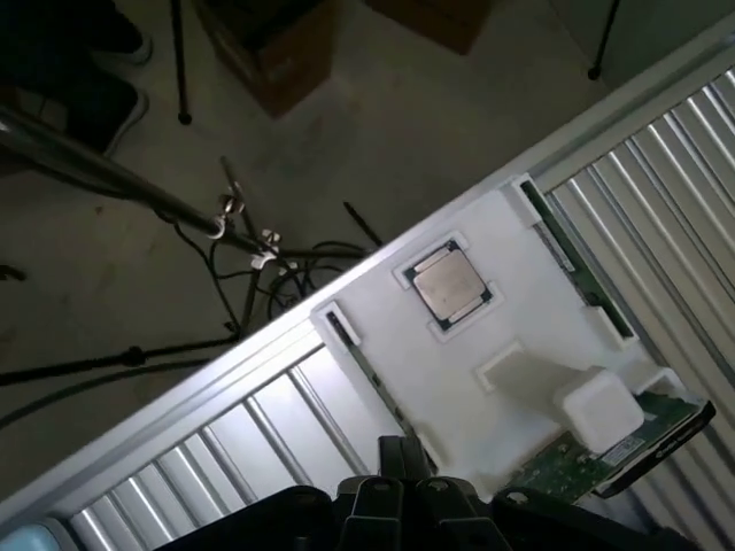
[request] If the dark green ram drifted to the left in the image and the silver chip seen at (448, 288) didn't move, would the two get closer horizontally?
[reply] yes
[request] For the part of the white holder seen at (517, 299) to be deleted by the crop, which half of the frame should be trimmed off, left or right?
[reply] right
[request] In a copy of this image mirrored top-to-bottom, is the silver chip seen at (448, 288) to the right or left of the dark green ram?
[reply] left
